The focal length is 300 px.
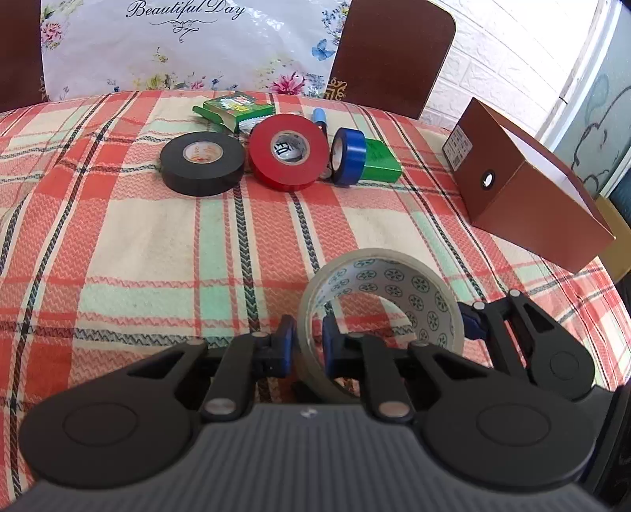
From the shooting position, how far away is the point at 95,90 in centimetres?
31.2

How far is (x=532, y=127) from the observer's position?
23.46 inches

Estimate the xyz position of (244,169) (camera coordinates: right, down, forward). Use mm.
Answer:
(-57, -77, 257)

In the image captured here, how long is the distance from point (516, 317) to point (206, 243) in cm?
20.1

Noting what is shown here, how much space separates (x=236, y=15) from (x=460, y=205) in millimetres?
398

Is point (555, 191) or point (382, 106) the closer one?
point (555, 191)

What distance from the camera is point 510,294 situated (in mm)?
144

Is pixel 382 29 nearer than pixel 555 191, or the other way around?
pixel 555 191

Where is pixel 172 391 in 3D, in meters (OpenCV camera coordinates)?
(-0.034, 0.034, 0.062)

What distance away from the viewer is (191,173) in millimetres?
212

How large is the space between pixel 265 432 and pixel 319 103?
1.427 feet

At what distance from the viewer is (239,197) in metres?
0.230

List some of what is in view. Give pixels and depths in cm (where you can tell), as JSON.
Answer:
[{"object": "blue marker", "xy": [320, 118]}, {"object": "brown box", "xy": [525, 189], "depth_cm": 25.5}, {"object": "counter", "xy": [118, 236], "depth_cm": 17.6}, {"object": "black tape roll", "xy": [201, 164], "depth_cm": 22.1}, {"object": "green box", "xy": [381, 162], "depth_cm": 30.0}, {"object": "clear tape roll", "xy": [394, 299]}]

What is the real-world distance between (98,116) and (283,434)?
0.379 m

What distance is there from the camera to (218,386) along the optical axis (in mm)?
68

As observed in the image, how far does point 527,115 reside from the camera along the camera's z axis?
1.839ft

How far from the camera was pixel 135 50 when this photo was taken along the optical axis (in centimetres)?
29.1

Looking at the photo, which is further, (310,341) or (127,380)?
(310,341)
